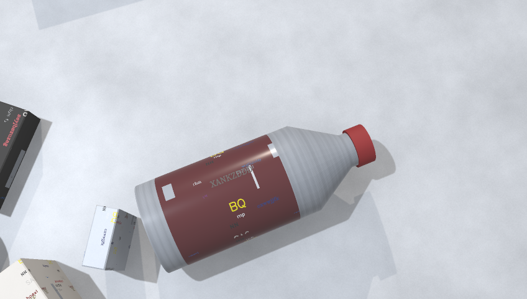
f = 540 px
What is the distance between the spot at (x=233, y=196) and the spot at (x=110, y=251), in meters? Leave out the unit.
0.093
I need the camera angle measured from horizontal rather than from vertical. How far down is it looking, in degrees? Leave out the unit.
77
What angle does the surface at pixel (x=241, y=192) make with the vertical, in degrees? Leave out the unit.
83
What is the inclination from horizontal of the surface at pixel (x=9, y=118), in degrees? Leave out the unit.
0
